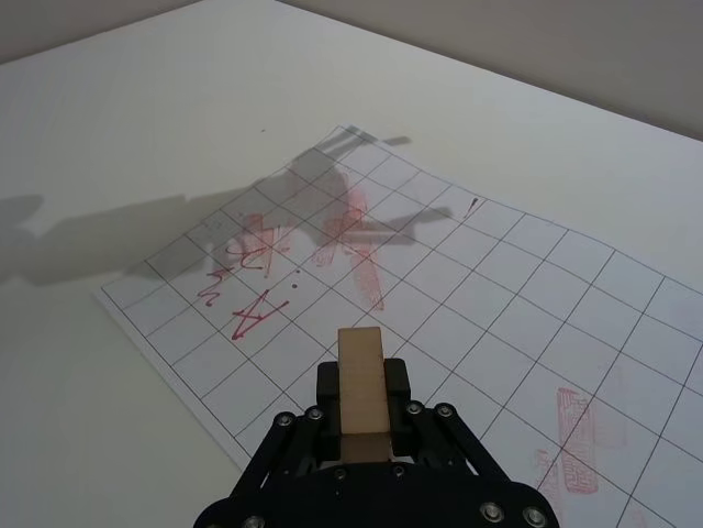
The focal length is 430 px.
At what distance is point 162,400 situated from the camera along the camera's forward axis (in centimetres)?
21.4

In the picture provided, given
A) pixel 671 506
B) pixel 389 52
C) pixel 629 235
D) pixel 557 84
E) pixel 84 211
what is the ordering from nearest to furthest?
pixel 671 506, pixel 629 235, pixel 84 211, pixel 557 84, pixel 389 52

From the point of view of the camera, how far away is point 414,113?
0.353 meters

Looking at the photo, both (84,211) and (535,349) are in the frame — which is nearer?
(535,349)

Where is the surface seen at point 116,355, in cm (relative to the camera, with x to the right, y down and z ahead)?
(-12.7, 5.0, 23.4)

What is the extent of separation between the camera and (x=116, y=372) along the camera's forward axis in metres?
0.227

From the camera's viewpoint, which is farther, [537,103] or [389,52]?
[389,52]

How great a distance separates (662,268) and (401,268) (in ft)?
0.467

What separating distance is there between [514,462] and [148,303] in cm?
21.1

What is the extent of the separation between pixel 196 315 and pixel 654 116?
350 mm

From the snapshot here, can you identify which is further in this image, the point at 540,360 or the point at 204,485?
the point at 540,360

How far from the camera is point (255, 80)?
0.425m

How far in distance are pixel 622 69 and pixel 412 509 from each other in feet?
1.149

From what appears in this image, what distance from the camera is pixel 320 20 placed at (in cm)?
49.2

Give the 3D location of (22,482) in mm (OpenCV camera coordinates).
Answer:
(-148, 98, 194)

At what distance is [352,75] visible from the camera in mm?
406

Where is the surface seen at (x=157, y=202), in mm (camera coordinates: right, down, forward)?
(-142, -45, 318)

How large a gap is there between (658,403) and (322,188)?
22.8cm

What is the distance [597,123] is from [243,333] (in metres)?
0.289

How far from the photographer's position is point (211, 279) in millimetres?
262

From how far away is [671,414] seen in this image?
7.29 inches

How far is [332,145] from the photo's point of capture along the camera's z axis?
342 millimetres

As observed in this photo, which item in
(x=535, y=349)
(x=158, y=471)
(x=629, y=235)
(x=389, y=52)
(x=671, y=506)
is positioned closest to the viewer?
(x=671, y=506)
